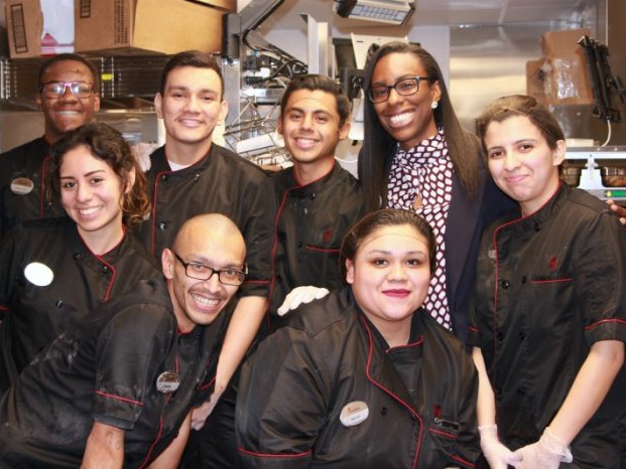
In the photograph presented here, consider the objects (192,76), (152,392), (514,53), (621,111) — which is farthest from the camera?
(514,53)

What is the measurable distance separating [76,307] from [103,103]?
6.52 ft

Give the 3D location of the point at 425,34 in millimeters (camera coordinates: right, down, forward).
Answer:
(957, -1697, 6498)

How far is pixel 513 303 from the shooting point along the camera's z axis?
2100 millimetres

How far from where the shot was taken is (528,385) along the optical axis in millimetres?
2059

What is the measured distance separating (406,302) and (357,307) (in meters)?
0.15

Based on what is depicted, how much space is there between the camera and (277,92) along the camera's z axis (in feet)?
12.0

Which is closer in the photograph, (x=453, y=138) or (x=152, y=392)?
(x=152, y=392)

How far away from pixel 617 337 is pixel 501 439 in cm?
45

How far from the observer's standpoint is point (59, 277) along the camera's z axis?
2.06m

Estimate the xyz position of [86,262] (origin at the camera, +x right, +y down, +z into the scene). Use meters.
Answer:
(-0.62, 0.08, 2.08)

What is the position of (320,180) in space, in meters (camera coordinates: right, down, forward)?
(0.02, -0.18, 2.55)

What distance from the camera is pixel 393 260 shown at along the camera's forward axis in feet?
6.45

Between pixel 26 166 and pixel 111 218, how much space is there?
776 millimetres

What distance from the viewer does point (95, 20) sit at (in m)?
3.18

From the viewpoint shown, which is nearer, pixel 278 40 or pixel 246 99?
pixel 246 99

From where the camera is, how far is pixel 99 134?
2135 millimetres

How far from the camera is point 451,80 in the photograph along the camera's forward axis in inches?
257

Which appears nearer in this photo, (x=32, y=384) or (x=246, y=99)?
(x=32, y=384)

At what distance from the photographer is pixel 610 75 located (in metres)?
3.78

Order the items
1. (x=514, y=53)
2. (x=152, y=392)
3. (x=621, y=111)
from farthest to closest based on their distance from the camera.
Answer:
(x=514, y=53), (x=621, y=111), (x=152, y=392)

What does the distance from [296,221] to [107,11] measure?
4.26ft

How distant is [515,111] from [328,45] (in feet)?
4.86
